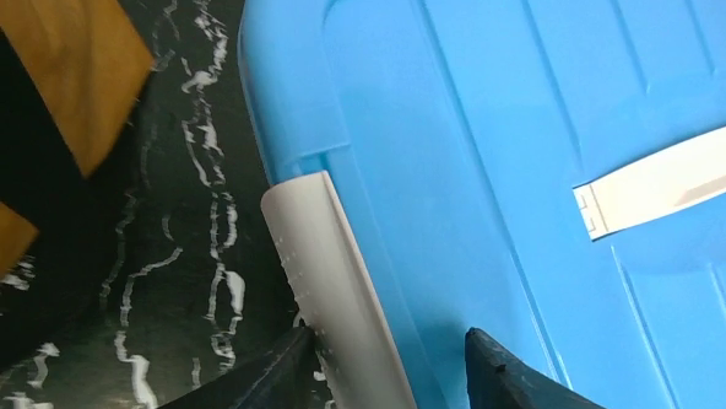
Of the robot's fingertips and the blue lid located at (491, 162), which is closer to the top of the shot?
The blue lid located at (491, 162).
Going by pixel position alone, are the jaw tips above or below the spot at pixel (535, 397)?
Above.
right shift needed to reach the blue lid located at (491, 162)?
yes
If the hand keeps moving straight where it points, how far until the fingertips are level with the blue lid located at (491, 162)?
Approximately 53 mm.
